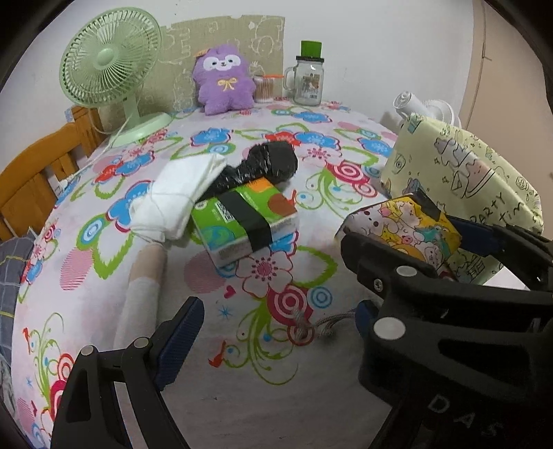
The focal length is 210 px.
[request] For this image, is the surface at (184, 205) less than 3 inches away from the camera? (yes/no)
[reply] no
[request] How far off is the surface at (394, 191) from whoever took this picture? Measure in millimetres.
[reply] About 198 millimetres.
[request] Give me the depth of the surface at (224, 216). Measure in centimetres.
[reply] Depth: 15.3 centimetres.
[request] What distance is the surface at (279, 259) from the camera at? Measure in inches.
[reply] It's roughly 6.2 inches from the lens.
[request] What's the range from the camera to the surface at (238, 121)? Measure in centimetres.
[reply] 36.7 centimetres or so.
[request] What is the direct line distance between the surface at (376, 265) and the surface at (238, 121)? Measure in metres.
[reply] The distance is about 0.399 metres.
